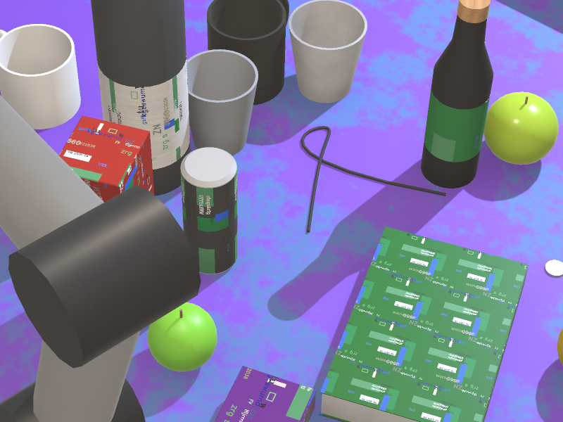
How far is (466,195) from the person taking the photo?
146.8cm

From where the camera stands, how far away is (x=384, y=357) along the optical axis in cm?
127.9

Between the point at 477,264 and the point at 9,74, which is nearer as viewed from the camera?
the point at 477,264

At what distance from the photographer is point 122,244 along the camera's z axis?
0.83m

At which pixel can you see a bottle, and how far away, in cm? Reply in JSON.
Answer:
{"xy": [459, 101], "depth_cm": 138.3}

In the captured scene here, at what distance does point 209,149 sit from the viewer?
1.32 meters

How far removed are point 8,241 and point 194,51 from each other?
1.130 ft

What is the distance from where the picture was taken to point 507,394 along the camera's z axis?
51.09 inches

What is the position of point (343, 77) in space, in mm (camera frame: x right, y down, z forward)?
(69, -147, 1532)

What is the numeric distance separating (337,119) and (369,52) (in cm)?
12.1

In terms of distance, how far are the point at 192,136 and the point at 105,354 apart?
0.65 meters

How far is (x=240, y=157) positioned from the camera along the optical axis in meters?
1.50

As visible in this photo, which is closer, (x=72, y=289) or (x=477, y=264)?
(x=72, y=289)

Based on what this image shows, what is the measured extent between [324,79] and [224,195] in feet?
0.90

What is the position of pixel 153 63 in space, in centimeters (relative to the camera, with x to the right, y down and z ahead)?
(-12.2, -14.1, 132.6)

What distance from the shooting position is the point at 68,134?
1519 mm

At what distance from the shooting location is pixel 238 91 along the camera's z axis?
1.50 meters

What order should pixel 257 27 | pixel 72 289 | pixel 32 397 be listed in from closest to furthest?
pixel 72 289, pixel 32 397, pixel 257 27
